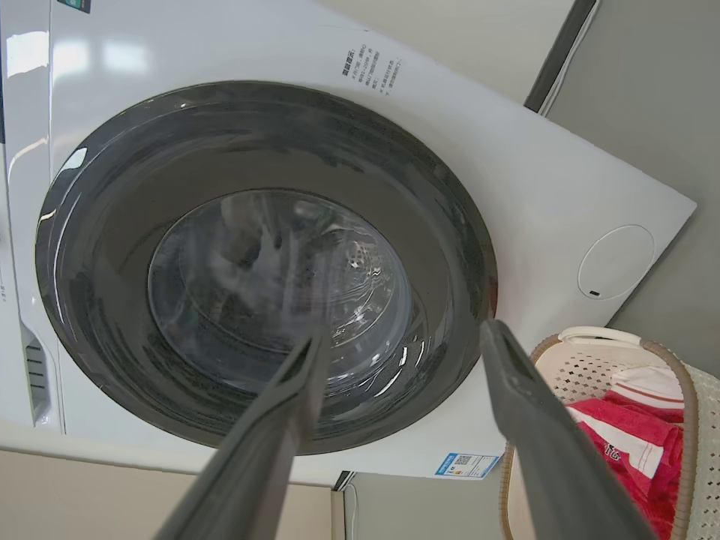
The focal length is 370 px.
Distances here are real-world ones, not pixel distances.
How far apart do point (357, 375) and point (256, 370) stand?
13.8cm

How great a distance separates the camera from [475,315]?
427 millimetres

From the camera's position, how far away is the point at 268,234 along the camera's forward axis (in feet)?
1.447

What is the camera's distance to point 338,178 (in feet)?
1.123

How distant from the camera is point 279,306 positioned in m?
0.500

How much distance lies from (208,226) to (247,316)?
0.139 meters

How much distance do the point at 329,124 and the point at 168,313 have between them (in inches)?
11.46

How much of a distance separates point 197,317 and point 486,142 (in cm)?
38.6

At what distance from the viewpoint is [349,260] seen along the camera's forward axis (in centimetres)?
46.6

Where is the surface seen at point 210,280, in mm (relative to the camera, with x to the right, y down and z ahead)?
(-176, 13, 456)

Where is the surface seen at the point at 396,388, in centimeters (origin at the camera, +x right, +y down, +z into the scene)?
(5.1, 16.5, 50.5)

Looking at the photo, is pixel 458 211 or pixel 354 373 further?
pixel 354 373

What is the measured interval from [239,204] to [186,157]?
0.285 feet

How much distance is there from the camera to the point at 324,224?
439mm

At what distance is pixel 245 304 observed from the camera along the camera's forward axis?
49.0 cm

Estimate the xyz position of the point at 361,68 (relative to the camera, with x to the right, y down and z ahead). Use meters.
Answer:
(0.001, -0.178, 0.325)

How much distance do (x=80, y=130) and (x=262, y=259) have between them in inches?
8.12

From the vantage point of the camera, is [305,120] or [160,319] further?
[160,319]

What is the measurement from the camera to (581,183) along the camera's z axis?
0.371 meters

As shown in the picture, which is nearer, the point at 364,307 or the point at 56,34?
the point at 56,34

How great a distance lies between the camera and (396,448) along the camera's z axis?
0.601m
